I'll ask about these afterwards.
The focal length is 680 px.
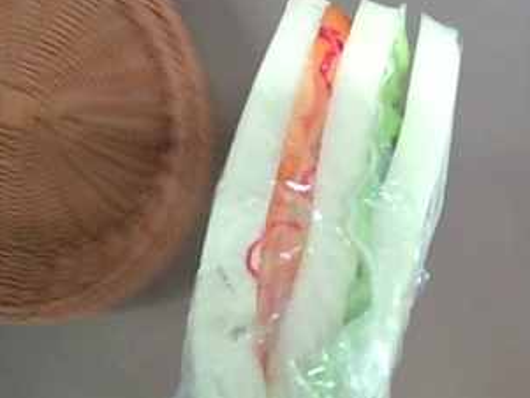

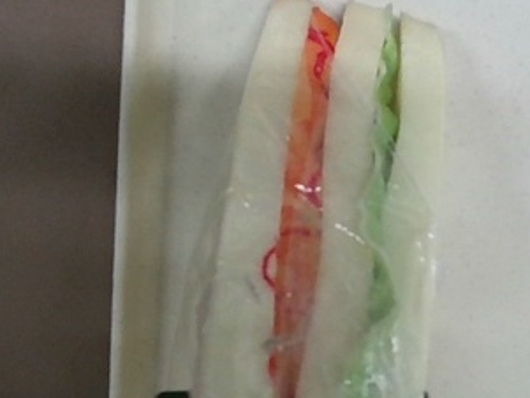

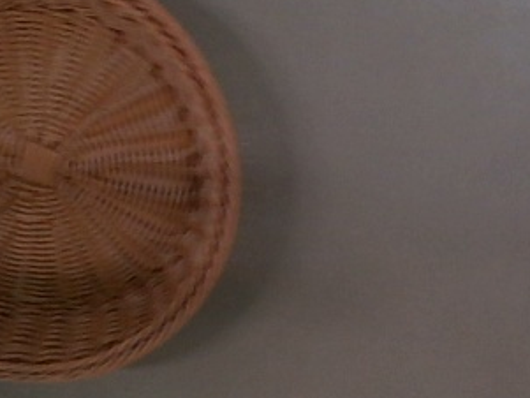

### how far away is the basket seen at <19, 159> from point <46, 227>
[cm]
approximately 5.2 cm

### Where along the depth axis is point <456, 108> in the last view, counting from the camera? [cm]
approximately 48.3 cm

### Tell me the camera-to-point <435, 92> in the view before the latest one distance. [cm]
approximately 17.0 cm

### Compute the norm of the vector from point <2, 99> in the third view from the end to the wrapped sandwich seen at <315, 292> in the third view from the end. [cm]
approximately 44.8 cm

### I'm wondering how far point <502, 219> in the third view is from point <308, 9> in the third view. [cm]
approximately 21.0 cm

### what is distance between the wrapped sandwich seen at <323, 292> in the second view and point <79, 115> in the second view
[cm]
approximately 10.9 cm

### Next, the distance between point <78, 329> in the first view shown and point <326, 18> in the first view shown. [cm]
approximately 47.5 cm

